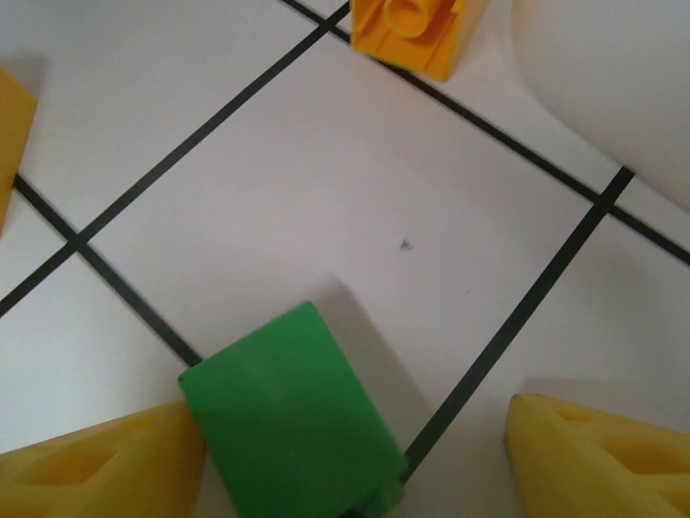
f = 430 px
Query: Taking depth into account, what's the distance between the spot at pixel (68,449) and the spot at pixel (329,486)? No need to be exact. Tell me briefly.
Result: roughly 0.04 meters
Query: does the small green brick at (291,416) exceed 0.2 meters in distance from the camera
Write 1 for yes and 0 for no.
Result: 0
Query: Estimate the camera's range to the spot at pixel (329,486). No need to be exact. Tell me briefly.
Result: 0.08 meters from the camera.
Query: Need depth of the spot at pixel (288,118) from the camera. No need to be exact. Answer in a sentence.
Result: Its depth is about 0.12 meters.
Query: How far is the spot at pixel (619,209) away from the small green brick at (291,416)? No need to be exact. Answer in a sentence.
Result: My estimate is 0.10 meters.
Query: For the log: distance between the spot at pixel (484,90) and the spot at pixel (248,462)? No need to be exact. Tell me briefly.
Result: 0.12 meters or so.
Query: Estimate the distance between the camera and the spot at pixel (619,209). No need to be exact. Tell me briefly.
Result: Somewhere near 0.11 meters.
